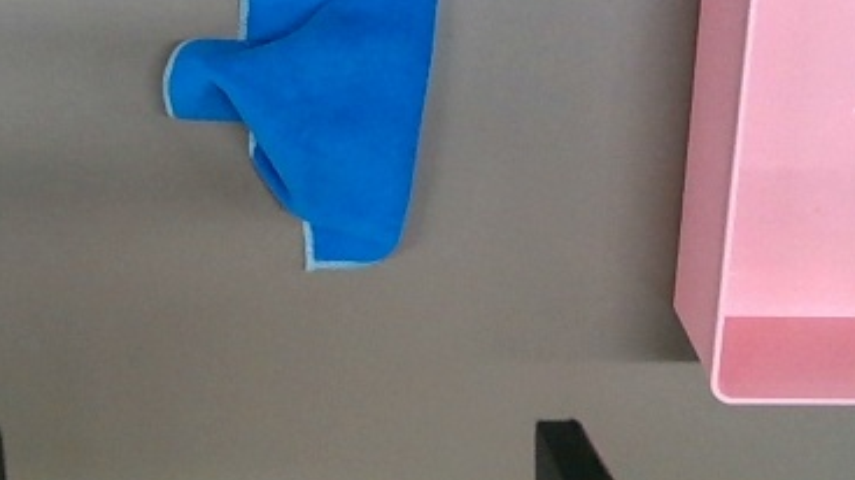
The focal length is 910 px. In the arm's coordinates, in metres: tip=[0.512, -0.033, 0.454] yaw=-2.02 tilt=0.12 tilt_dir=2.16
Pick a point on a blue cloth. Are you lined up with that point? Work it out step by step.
Blue cloth: at (324, 71)
Going straight down, the gripper lands at: (351, 55)
Error right in the image ≈ -0.017 m
Error up in the image ≈ -0.009 m
Image right, in the arm's axes = (cos(yaw), sin(yaw)) = (cos(-2.02), sin(-2.02)) = (-0.434, -0.901)
Image up, in the arm's axes = (-sin(yaw), cos(yaw)) = (0.901, -0.434)
Move = error right × image right + error up × image up = -0.017 × (-0.434, -0.901) + (-0.009) × (0.901, -0.434) = (-0.001, 0.019) m
New position = tip + move = (0.512, -0.033) + (-0.001, 0.019) = (0.511, -0.014) m
Length of the move = √((-0.001)² + 0.019²) = 0.019 m
Lined up (within 0.02 m)? 0.019 < 0.02, so yes
